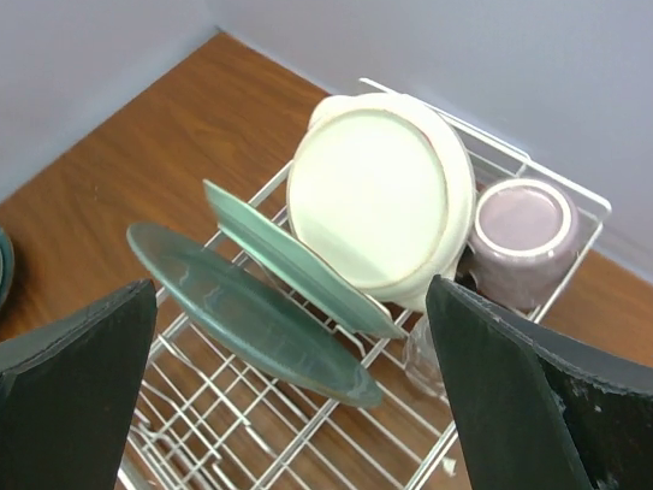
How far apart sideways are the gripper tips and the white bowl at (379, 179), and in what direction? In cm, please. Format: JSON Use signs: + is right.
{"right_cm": 7.3}
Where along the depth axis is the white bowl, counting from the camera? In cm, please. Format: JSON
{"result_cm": 40.2}
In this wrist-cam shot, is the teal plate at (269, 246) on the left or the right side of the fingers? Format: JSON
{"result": "left"}
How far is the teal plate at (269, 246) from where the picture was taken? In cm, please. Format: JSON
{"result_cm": 29.7}
